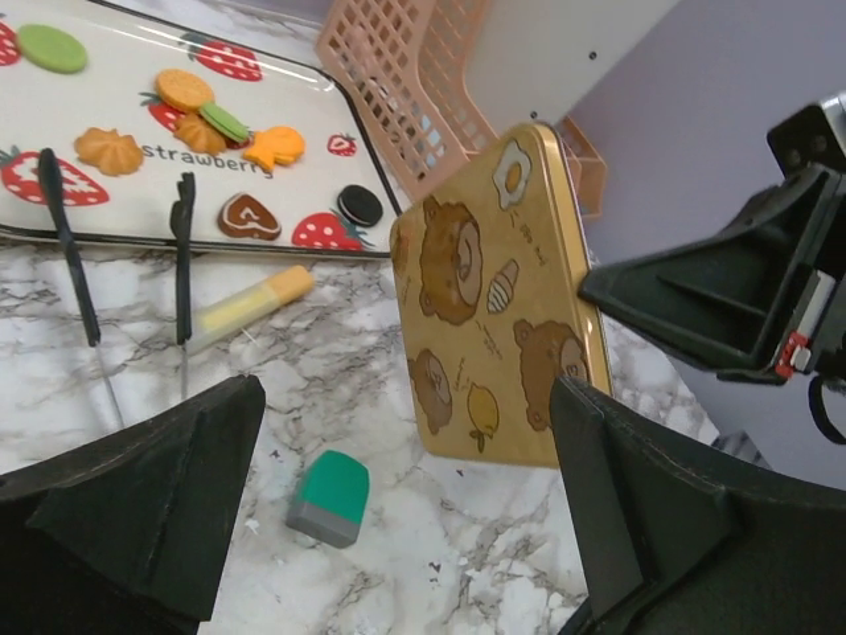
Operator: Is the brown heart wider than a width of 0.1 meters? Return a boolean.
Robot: False
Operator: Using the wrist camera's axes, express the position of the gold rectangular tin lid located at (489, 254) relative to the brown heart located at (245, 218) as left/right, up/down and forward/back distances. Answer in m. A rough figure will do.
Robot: 0.18 meters to the right; 0.04 meters down; 0.12 meters back.
